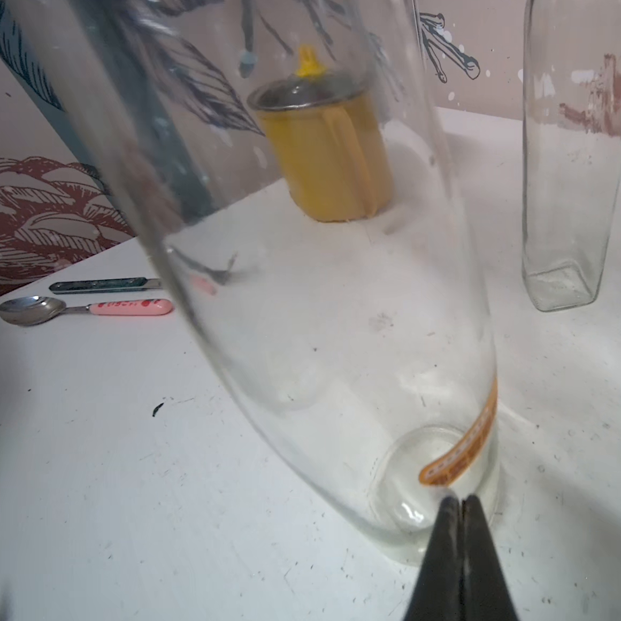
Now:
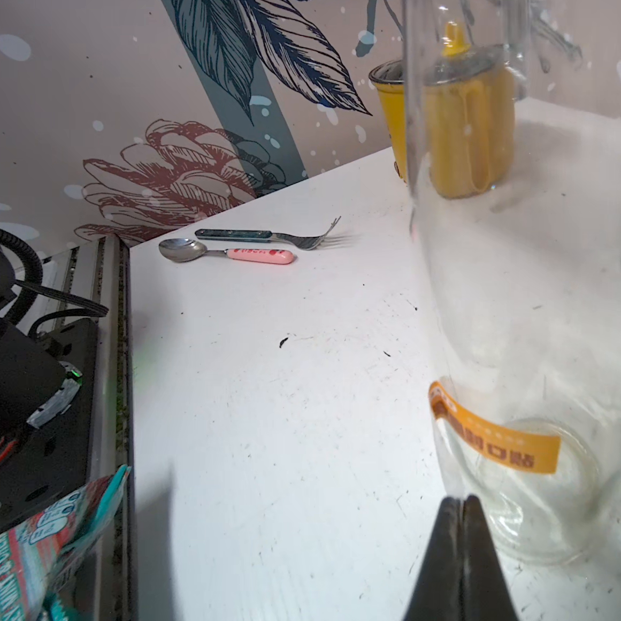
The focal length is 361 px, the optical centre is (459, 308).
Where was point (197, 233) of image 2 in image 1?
[52, 287]
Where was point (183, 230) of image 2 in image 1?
[36, 284]
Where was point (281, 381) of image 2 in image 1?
[154, 456]
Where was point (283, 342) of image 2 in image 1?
[158, 409]
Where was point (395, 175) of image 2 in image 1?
[292, 202]
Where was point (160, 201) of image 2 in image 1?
[2, 253]
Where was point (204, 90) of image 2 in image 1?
[46, 120]
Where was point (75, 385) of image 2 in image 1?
out of view
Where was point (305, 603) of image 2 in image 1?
out of view
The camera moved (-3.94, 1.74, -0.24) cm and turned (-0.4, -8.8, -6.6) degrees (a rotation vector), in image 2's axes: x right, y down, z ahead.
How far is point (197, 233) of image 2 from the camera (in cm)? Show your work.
Match in image 1: (52, 287)
Lens distortion: small
Corrected for the turn = (52, 287) rotated by (0.4, 8.8, 6.6) degrees = (164, 250)
Shift in x = 164 - 197 = -33 px
Pixels from centre = 164 - 459 = -295 px
Depth = (focal length · move right - pixels from centre · move ahead) / shift = (361 · (-3.94) - (-295) · (-0.24)) / (-33) = (-1422.34 - 70.8) / (-33) = -1493.14 / (-33) = 45.2 cm
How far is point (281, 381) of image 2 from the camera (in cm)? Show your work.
Match in image 1: (154, 456)
Lens distortion: small, but non-square pixels can throw off triangulation
Depth by eye ≈ 27.3 cm
